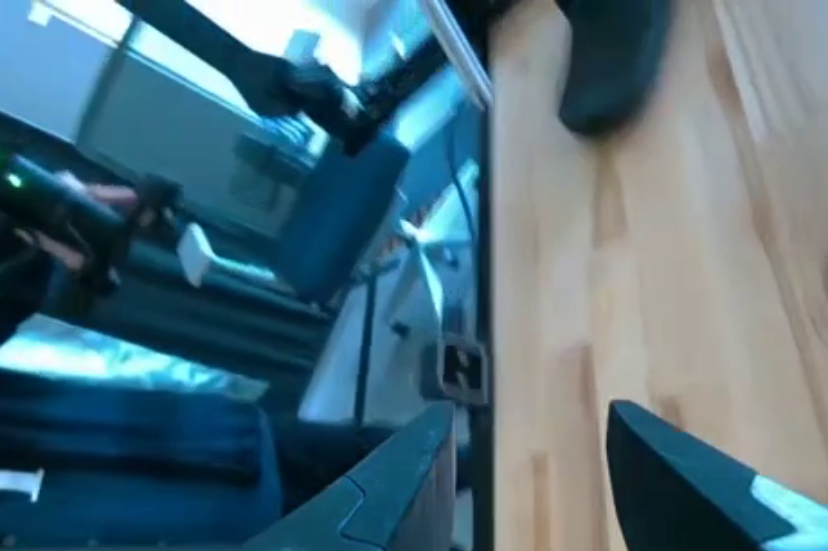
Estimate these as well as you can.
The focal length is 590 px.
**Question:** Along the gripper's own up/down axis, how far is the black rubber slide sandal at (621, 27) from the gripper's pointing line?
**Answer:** up 11.3 centimeters

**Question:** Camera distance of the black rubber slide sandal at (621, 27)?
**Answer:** about 44.6 centimeters

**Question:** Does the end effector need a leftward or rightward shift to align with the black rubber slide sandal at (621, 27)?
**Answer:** right

